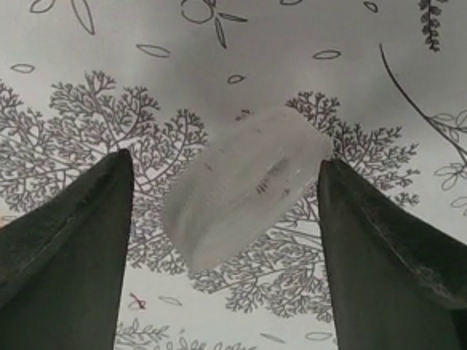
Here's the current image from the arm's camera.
> How long is the cap in reality?
[A] 4.4 centimetres
[B] 8.2 centimetres
A
> How much jaw opening does the cap require?
[A] 4.7 centimetres
[B] 1.4 centimetres
[C] 8.5 centimetres
[D] 2.6 centimetres
D
